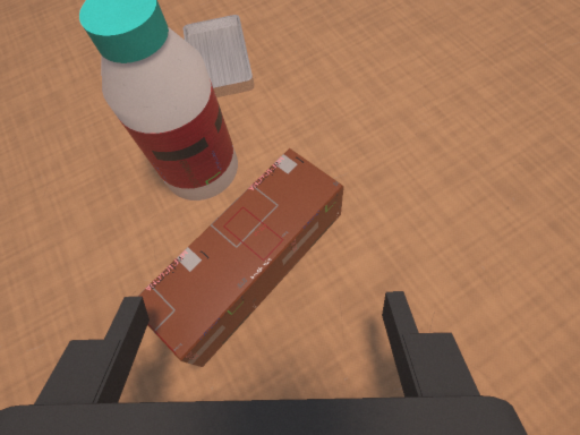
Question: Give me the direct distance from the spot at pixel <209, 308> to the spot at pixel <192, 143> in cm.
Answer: 8.1

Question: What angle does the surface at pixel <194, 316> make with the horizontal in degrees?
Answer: 0

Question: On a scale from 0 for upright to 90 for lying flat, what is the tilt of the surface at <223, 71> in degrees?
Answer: 90

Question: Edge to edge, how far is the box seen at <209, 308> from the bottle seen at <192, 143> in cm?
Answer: 2.9

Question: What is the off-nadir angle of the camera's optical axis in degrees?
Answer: 25

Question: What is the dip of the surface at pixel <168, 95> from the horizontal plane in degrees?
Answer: 64

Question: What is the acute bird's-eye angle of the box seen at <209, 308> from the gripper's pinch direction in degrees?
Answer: 47

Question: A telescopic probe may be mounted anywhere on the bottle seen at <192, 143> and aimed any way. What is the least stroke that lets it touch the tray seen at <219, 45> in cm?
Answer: 3.1

